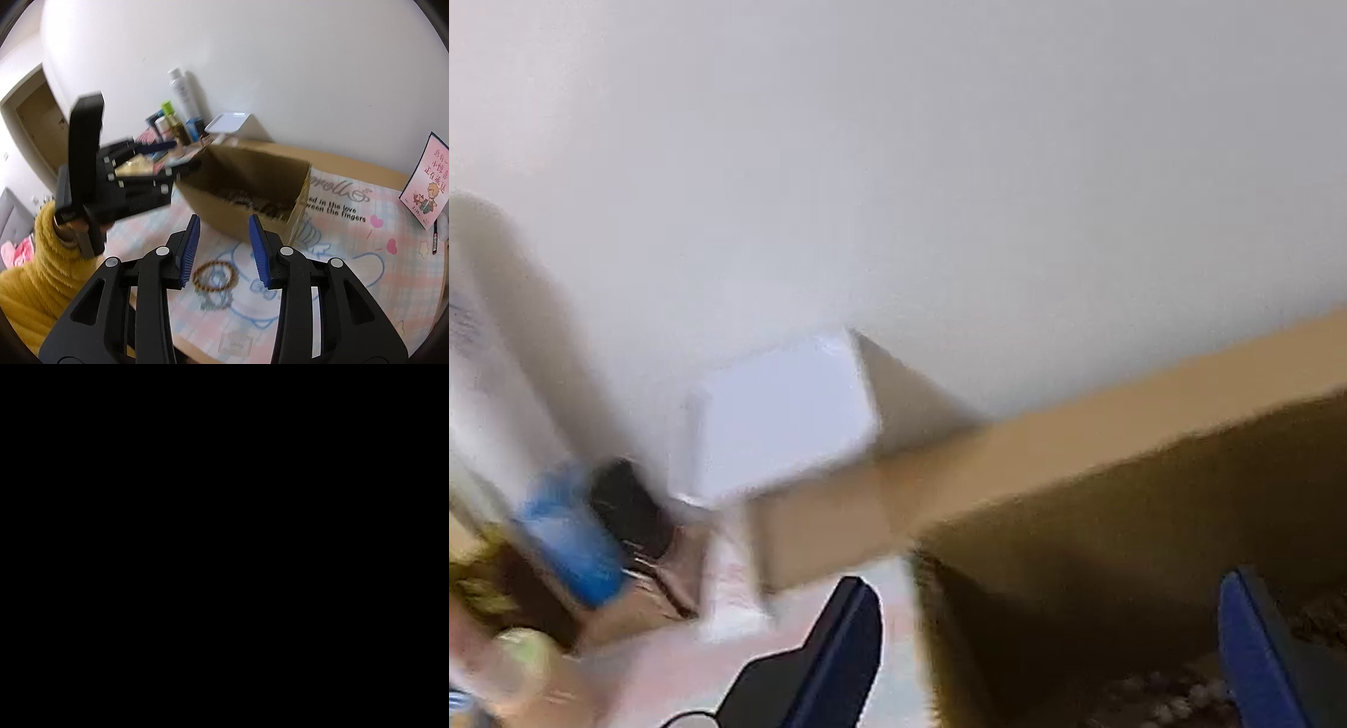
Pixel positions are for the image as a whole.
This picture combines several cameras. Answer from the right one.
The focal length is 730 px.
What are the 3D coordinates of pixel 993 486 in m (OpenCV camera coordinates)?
(0.047, 0.061, 0.356)

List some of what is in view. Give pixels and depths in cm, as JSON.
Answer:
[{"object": "white tray", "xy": [781, 420], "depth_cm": 32.3}]

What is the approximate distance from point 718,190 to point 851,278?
79mm

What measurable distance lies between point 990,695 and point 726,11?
288 mm

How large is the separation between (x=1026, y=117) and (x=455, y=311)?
275 millimetres

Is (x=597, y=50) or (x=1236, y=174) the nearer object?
(x=597, y=50)

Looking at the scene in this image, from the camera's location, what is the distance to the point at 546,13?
26.5cm

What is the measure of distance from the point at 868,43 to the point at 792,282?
0.12m

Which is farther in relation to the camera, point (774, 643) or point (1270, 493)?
point (774, 643)

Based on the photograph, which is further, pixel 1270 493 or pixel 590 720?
pixel 590 720

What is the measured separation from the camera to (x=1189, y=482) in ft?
0.62

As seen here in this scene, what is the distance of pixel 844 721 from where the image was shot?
0.307 ft

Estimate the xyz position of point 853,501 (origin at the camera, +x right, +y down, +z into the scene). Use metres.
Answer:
(-0.024, 0.070, 0.373)

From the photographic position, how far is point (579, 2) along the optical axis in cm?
26.6

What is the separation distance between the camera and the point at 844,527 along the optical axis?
0.36 m

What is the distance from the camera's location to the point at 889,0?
0.952 feet

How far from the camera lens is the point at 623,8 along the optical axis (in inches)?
10.70

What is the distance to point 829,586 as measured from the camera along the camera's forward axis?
0.33 m
